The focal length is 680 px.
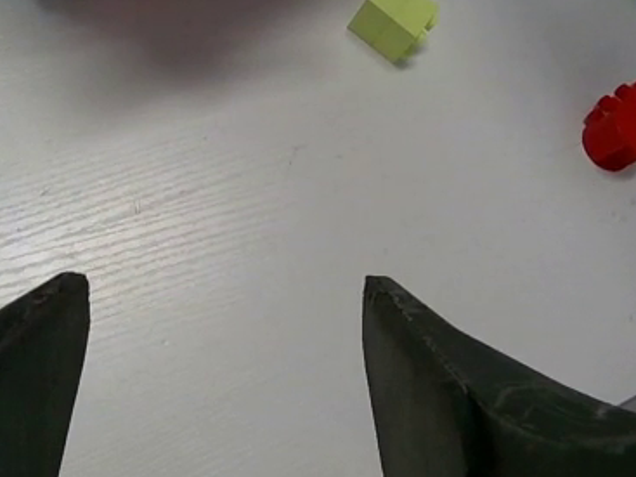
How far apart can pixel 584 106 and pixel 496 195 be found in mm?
109

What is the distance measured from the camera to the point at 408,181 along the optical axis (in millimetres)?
420

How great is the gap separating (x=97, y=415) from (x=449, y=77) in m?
0.302

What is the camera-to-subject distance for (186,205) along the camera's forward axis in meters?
0.365

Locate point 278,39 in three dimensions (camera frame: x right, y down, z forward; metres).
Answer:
(-0.025, -0.123, 0.416)

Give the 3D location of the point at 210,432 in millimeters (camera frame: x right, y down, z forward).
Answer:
(-54, 96, 337)

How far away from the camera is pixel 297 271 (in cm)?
37.8

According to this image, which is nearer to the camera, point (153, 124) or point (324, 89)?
point (153, 124)

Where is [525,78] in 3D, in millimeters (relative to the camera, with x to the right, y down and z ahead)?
(141, -110, 477)

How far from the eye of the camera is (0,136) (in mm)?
339

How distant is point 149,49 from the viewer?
1.258 ft

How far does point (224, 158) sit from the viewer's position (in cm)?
38.1

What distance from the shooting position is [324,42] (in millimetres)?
428

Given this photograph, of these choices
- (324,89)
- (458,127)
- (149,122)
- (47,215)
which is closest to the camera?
(47,215)

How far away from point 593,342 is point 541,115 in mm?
152

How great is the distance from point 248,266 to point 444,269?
0.120m

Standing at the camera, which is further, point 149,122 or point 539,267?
point 539,267

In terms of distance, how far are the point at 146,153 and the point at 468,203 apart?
0.199m

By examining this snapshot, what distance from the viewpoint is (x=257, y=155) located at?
1.278 feet

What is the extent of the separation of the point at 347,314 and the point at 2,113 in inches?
8.48

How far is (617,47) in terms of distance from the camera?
51.8 cm

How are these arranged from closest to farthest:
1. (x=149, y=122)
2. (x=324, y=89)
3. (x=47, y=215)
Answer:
(x=47, y=215) < (x=149, y=122) < (x=324, y=89)

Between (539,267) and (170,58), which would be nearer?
(170,58)
